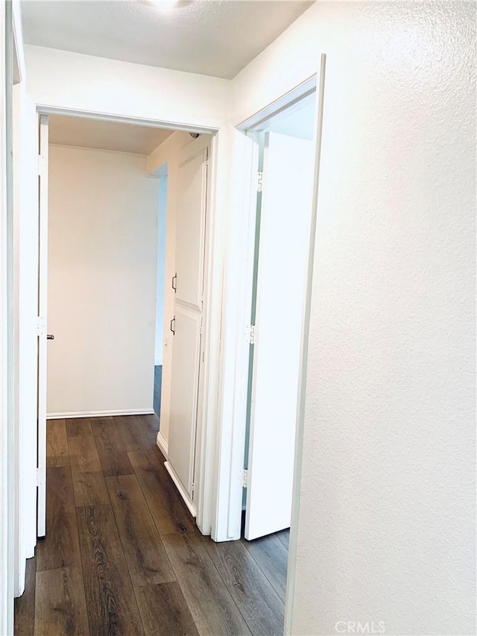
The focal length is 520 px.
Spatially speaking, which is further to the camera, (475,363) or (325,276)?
(325,276)

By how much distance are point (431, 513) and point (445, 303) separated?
1.56 ft

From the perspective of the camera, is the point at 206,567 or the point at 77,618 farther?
the point at 206,567

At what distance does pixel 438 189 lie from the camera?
117cm

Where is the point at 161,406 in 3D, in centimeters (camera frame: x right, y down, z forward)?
(-61, 70, 409)

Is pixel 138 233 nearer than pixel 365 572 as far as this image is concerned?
No

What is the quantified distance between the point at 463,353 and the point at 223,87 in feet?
6.57

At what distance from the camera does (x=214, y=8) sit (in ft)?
6.01

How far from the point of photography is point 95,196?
448cm

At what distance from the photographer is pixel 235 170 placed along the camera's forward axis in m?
2.53

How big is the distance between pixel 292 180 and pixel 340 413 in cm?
146

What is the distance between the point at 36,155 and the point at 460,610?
2.40m

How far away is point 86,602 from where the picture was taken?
2.22 metres

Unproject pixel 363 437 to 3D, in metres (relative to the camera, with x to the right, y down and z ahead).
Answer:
(0.35, 0.33, 1.45)

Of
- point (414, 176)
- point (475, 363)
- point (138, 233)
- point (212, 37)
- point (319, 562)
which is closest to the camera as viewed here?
point (475, 363)

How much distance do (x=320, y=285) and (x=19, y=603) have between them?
1.83 m

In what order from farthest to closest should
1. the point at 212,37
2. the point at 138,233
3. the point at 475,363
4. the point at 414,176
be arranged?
the point at 138,233, the point at 212,37, the point at 414,176, the point at 475,363

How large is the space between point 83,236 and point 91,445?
177cm

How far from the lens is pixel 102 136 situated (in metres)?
3.90

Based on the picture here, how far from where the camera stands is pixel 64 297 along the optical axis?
447 centimetres

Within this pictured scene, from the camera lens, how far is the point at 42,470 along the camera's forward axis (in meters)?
2.69

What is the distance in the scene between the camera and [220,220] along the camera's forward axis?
2.63m

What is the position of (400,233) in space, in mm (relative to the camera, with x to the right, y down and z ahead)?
(405, -210, 1296)
